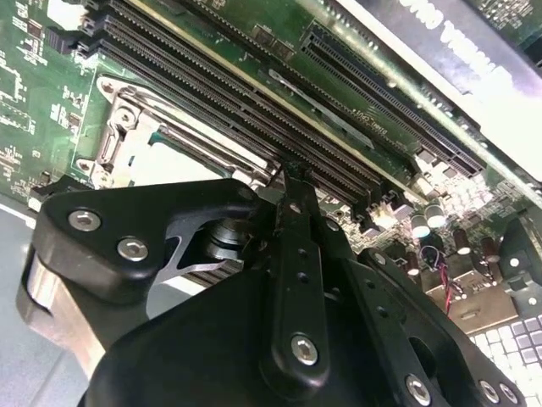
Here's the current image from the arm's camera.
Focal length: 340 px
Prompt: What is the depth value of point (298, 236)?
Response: 9.8 cm

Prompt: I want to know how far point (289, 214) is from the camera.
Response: 11.2 cm

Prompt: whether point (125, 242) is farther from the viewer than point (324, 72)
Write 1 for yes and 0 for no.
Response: 0

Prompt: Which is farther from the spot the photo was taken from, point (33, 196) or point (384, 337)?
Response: point (33, 196)

